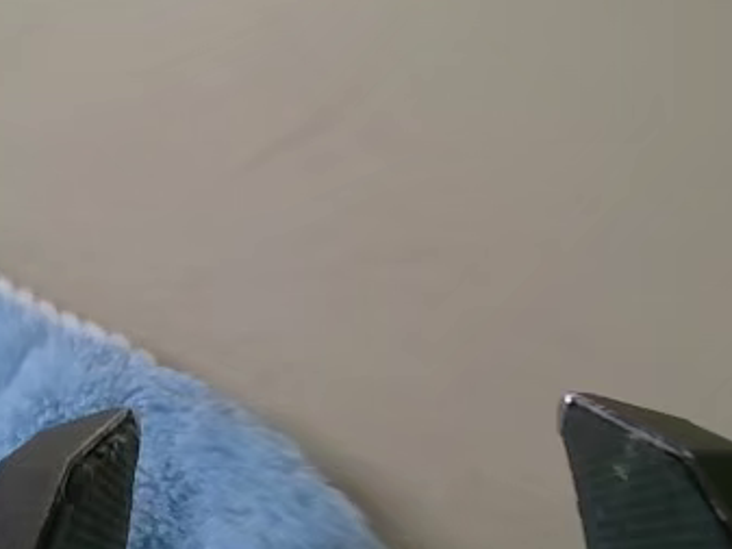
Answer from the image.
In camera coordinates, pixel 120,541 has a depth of 8 cm.
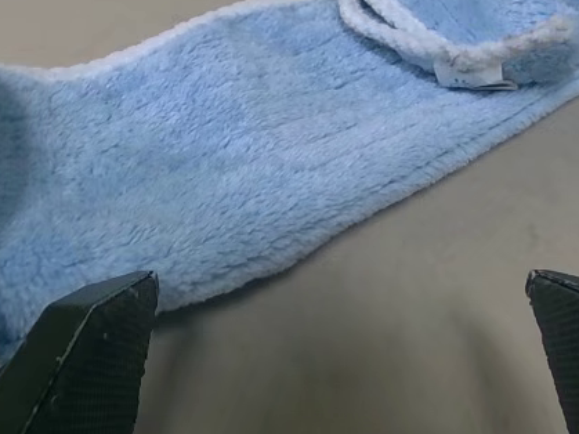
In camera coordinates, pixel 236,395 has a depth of 13 cm.
